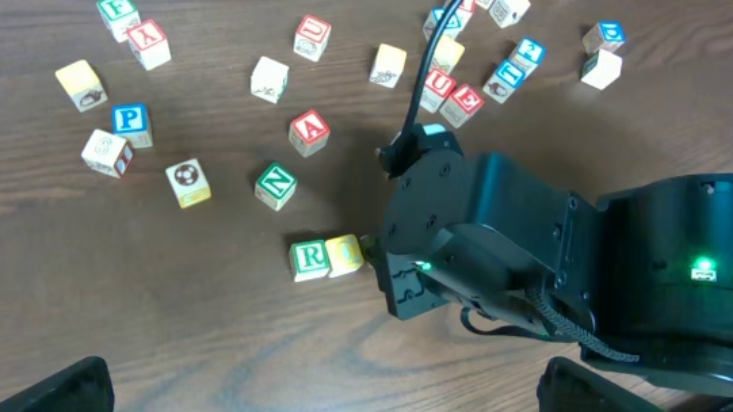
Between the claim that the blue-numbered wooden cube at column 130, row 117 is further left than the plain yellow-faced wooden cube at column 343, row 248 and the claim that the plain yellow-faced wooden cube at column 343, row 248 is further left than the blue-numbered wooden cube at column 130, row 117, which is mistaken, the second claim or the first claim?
the second claim
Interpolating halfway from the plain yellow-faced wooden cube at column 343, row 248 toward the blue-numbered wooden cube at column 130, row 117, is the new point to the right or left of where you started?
left
